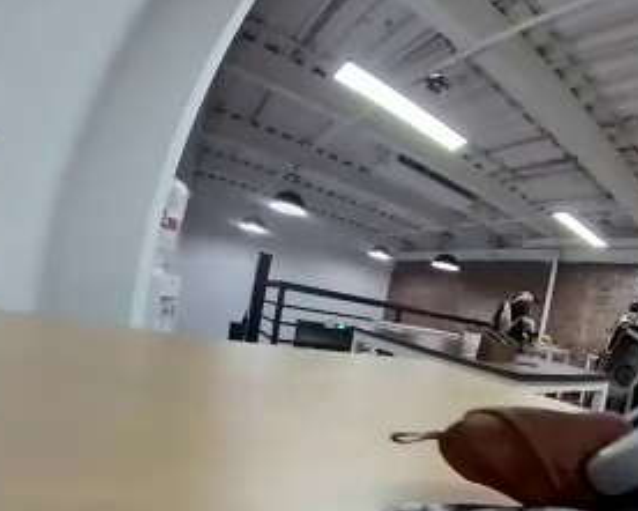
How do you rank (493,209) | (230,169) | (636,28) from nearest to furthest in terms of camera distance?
(636,28), (493,209), (230,169)

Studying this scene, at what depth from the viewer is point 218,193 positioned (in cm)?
653.8

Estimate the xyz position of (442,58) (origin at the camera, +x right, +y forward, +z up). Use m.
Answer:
(0.867, 2.802, 1.710)

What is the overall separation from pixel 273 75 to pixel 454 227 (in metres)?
3.31

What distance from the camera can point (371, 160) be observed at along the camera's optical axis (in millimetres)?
5309

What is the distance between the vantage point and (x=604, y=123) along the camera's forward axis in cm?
251.5

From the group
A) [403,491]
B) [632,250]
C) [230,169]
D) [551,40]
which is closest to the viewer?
[403,491]

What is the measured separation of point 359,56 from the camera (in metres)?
3.21

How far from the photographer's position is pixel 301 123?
4.87 m

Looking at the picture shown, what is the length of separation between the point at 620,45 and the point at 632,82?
1.391 feet

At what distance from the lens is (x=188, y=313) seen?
631.1cm

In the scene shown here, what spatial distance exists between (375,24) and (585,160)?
2285 mm

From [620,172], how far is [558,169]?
0.83 metres

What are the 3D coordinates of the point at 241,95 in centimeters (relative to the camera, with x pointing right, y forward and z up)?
(-101.6, 454.6, 187.4)

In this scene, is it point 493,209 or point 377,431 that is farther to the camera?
point 493,209

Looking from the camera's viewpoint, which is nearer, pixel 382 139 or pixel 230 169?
pixel 382 139

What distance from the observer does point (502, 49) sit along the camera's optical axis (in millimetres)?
2088

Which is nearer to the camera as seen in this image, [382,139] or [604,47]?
[604,47]

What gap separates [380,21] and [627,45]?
1.85 m

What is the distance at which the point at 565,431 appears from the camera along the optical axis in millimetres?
134

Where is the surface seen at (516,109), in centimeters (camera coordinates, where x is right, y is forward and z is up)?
(170.8, 297.5, 150.8)

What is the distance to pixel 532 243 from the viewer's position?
4.71 meters

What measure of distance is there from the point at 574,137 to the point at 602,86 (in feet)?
1.69
